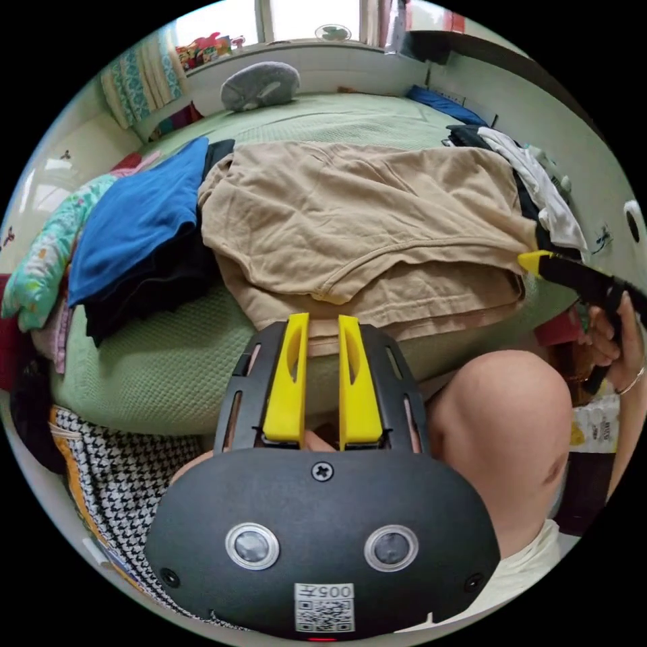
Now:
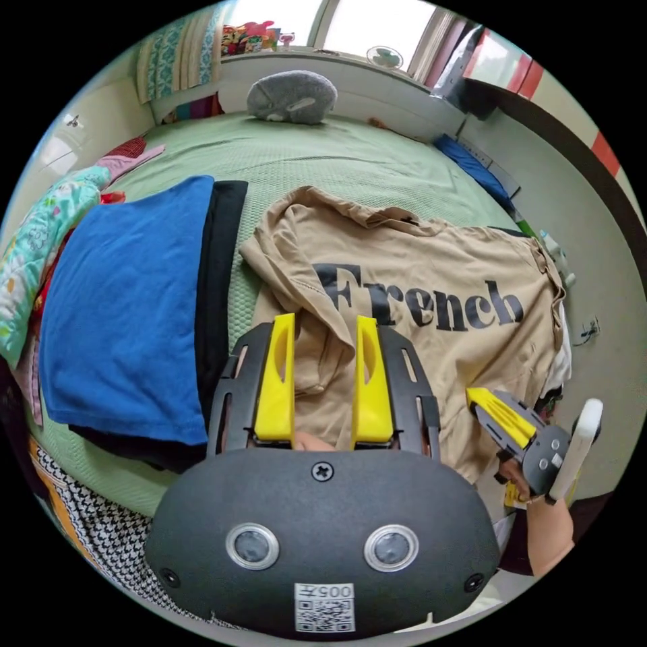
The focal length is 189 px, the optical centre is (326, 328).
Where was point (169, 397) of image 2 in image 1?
[174, 211]
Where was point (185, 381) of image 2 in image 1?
[187, 201]
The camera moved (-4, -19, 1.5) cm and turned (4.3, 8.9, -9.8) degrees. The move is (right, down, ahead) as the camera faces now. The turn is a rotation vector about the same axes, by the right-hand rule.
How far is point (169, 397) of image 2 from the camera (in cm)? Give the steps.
Same point in image 1: (174, 211)
Lens distortion: too large to triangulate
Estimated depth ≈ 10.5 cm
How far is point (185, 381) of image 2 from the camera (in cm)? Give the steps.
Same point in image 1: (187, 201)
Lens distortion: too large to triangulate
Estimated depth ≈ 11.4 cm
